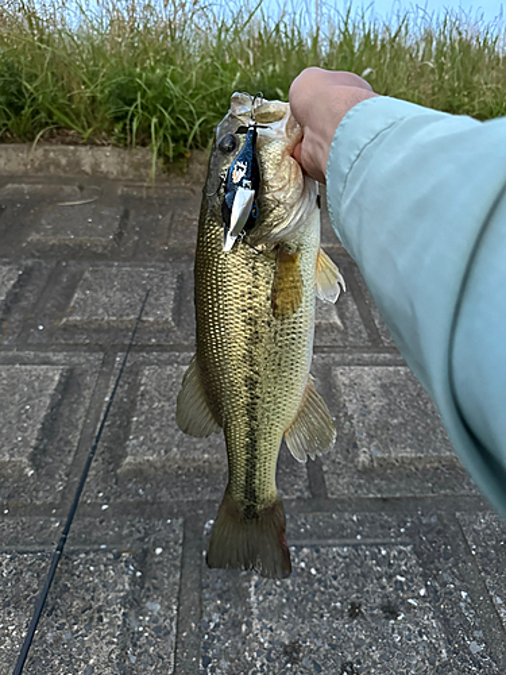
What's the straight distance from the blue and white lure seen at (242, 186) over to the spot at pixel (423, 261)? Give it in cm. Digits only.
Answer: 19.2
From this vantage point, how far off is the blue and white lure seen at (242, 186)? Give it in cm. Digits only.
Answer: 53.5
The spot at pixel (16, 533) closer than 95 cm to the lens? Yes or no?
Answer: yes
